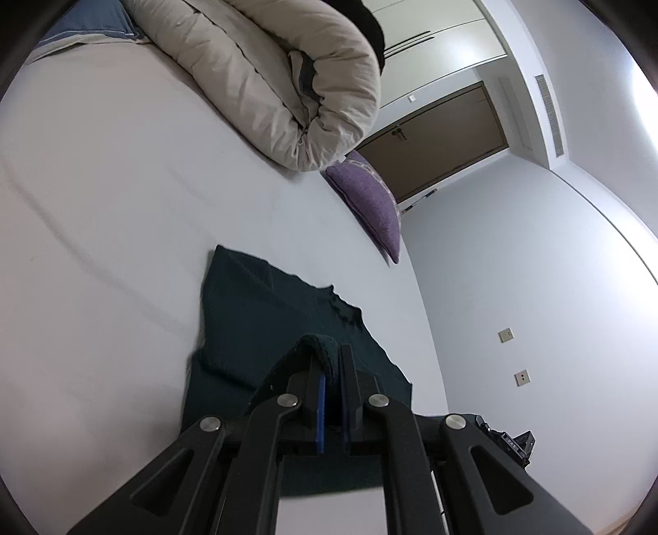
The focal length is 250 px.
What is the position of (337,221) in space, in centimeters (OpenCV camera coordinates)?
(2.8, -17.9, 72.4)

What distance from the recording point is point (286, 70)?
17.41 inches

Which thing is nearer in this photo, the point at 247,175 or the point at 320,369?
the point at 320,369

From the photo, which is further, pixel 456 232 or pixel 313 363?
pixel 456 232

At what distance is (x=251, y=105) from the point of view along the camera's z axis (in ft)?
1.386

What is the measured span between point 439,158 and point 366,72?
2.643 metres

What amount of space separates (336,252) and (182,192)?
0.400m

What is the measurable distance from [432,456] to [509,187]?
115.98 inches

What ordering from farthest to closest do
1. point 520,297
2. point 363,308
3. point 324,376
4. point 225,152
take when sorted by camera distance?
1. point 520,297
2. point 363,308
3. point 225,152
4. point 324,376

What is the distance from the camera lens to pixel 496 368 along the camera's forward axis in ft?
4.378

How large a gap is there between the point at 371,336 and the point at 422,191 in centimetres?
281.6

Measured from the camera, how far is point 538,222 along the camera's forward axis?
1619 mm

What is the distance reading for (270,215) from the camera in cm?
43.9

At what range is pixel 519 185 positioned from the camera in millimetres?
1950

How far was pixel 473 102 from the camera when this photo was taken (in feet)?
6.481

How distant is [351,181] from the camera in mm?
838

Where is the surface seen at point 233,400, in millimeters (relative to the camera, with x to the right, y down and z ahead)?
(-95, 118, 220)

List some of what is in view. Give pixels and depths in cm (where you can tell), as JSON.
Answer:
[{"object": "rolled beige duvet", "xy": [267, 74], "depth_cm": 42.0}, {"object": "purple cushion", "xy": [370, 202], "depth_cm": 86.5}, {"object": "white bed sheet", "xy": [103, 205]}, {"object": "small dark green knitted cloth", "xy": [263, 321], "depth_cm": 30.2}]
